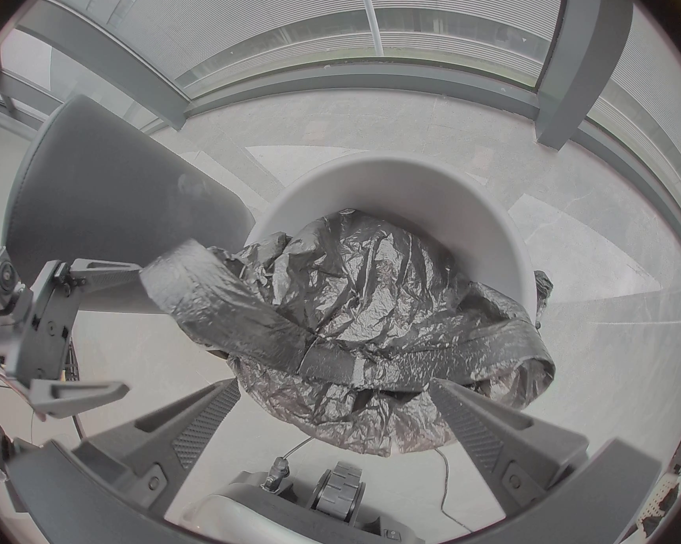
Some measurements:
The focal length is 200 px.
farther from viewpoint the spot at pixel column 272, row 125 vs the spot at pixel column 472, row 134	the spot at pixel column 272, row 125
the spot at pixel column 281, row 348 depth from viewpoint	10 cm
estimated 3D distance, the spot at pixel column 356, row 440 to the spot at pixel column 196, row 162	93 cm
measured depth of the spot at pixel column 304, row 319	12 cm
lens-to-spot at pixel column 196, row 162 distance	62 cm
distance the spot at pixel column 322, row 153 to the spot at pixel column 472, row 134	36 cm
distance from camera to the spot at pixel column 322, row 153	46 cm
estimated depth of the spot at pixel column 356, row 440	11 cm
